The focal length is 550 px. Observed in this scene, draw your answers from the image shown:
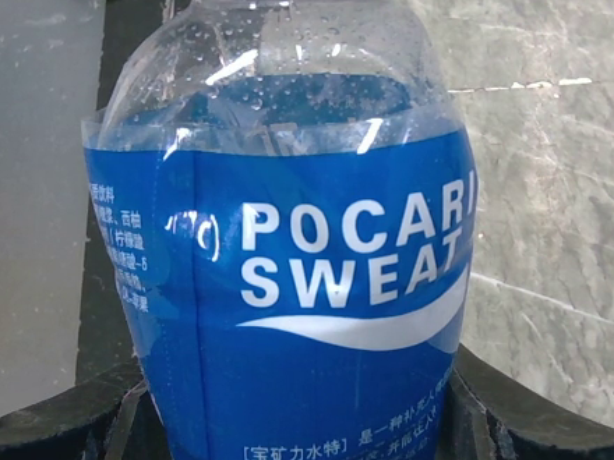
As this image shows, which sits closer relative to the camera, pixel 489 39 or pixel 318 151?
pixel 318 151

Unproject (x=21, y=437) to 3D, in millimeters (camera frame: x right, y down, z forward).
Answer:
(-34, 25, 65)

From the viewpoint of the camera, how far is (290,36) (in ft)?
0.231

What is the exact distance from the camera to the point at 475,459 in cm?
6.9

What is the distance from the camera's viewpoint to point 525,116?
32.8 cm

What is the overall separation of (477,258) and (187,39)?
0.886 feet

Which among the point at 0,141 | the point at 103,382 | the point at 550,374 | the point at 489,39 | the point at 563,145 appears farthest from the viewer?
the point at 0,141

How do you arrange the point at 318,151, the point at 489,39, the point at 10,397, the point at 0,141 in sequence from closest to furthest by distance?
the point at 318,151 < the point at 489,39 < the point at 10,397 < the point at 0,141

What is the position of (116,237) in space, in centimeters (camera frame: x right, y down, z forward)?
(-2.5, 0.1, 7.3)

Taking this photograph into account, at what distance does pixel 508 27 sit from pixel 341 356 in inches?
13.11

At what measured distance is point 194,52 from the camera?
7.7 cm

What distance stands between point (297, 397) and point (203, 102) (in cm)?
3.9

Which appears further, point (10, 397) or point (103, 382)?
point (10, 397)

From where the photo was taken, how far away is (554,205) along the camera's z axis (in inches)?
12.32

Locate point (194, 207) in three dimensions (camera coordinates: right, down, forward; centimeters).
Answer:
(-1.3, -0.3, 6.7)

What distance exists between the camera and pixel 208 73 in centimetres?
7.3

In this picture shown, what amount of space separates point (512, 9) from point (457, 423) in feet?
1.083

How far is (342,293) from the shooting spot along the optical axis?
0.213 feet

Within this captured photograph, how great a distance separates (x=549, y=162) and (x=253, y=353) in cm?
29.8

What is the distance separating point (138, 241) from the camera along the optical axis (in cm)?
7.0

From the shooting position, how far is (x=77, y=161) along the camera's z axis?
1.329 ft

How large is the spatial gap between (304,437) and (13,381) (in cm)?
38.0
